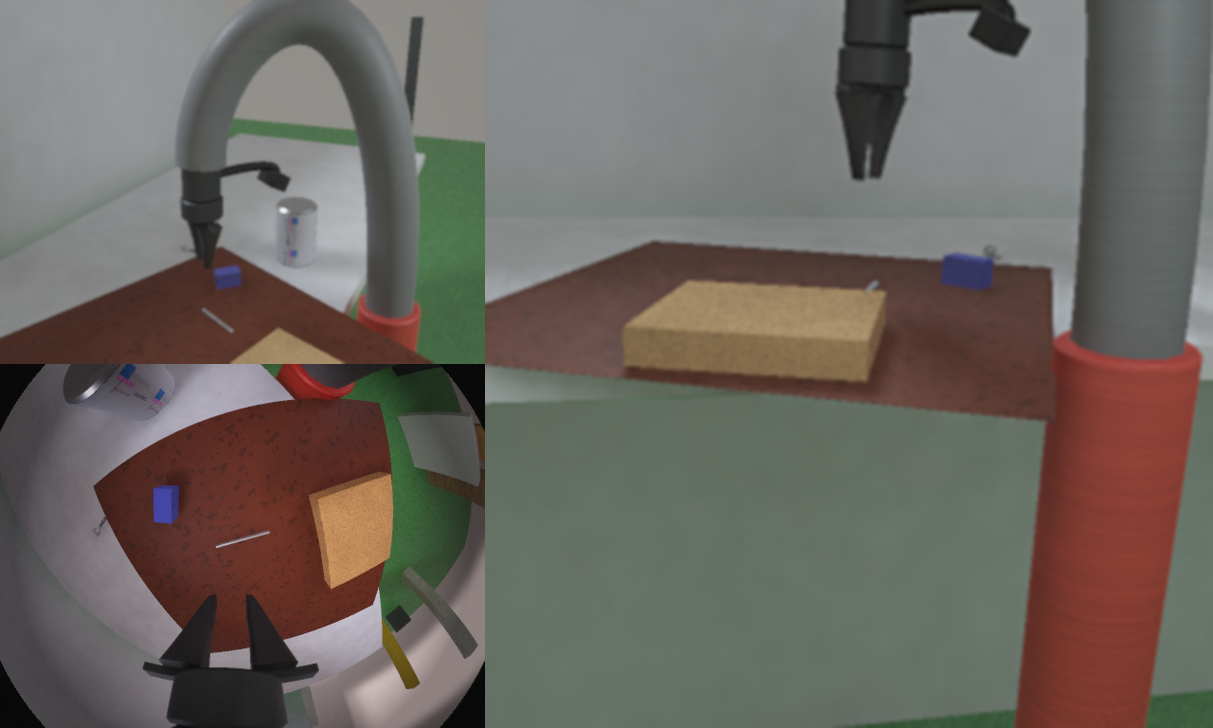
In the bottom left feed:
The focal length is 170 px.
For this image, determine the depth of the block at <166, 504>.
About 16.5 centimeters from the camera.
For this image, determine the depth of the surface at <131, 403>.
About 8.5 centimeters from the camera.
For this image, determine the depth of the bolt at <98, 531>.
About 18.9 centimeters from the camera.
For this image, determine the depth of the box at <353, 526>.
About 18.6 centimeters from the camera.
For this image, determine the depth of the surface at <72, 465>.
About 14.2 centimeters from the camera.
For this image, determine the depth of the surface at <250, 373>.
About 11.8 centimeters from the camera.
